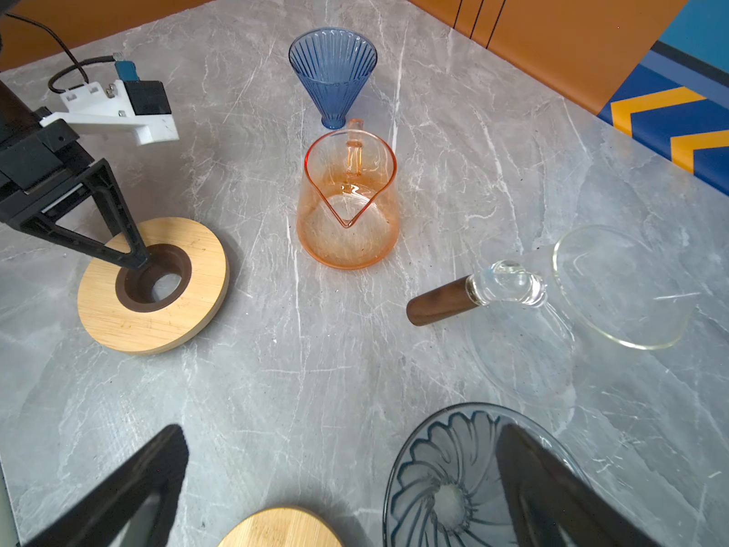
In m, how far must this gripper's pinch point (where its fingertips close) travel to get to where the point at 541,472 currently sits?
0.053

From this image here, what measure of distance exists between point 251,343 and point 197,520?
0.382 feet

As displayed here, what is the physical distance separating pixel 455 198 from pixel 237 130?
0.278m

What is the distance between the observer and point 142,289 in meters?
0.263

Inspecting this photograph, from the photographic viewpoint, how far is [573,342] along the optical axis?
290 millimetres

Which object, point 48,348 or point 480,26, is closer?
point 48,348

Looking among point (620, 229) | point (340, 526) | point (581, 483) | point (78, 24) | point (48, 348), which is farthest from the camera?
point (78, 24)

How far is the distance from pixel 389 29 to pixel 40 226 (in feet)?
1.743

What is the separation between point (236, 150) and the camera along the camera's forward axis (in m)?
0.358

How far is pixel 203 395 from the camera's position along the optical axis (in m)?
0.242

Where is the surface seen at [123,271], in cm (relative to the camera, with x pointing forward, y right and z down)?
(25.3, -20.9, -0.2)

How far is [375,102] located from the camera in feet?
1.359

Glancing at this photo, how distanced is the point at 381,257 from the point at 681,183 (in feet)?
1.266

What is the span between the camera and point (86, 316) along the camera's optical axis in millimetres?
234

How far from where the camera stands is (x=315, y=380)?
0.255m

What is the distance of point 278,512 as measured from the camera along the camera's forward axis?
0.639 feet

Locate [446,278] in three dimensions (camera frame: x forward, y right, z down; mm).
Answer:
(307, 79, 4)

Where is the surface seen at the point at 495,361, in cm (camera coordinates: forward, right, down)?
(27.6, 11.2, 7.1)

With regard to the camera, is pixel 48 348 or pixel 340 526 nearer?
pixel 340 526

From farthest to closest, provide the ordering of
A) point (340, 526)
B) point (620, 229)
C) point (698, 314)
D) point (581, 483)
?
point (620, 229), point (698, 314), point (340, 526), point (581, 483)

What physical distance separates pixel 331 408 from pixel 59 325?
24.8cm

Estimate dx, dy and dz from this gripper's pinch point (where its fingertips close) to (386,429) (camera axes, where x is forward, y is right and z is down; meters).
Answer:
(0.149, 0.023, 0.066)

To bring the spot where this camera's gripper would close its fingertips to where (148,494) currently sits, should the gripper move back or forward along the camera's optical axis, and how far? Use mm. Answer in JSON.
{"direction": "back", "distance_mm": 22}

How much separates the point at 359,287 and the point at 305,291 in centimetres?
5.1

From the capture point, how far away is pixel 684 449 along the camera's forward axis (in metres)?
0.259

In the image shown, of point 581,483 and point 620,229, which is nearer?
point 581,483

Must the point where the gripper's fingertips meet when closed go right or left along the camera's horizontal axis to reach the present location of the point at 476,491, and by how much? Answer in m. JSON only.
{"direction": "right", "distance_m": 0.079}
